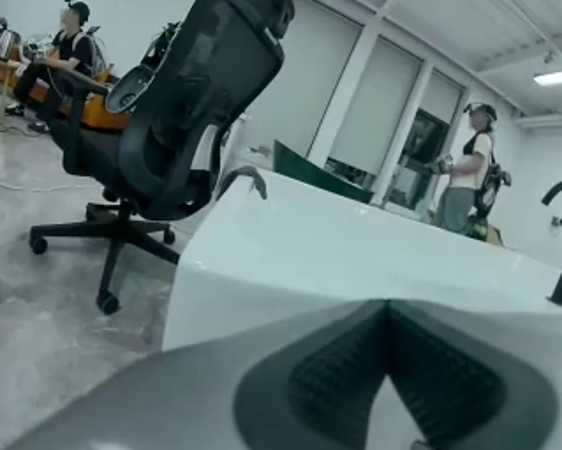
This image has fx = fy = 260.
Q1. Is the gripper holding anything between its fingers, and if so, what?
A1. No, the gripper doesn't appear to be holding anything.

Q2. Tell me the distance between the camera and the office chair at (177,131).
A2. ~2.6 ft.

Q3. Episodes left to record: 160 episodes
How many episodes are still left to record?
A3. 160 episodes

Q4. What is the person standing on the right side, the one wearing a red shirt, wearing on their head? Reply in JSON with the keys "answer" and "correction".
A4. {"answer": "dark headgear", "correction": "The shirt is white or pale, not red."}

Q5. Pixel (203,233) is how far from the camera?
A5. ~0.9 ft.

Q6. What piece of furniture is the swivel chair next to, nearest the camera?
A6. A white table

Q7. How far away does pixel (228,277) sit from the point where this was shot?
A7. ~0.7 ft.

